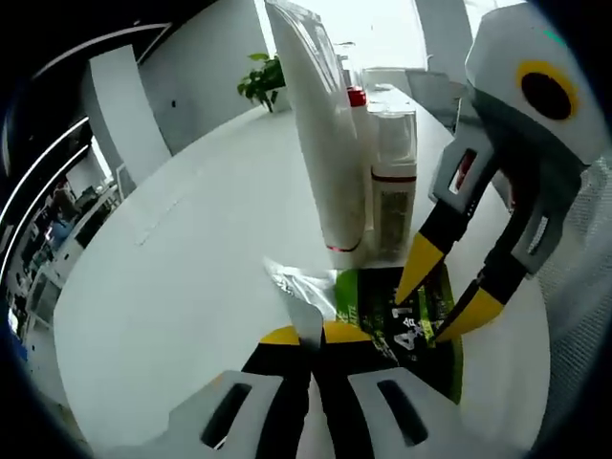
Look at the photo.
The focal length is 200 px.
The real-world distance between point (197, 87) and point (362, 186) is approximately 3144 mm.
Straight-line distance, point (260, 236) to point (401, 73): 2328 mm.
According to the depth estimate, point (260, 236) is 220 mm from the camera.
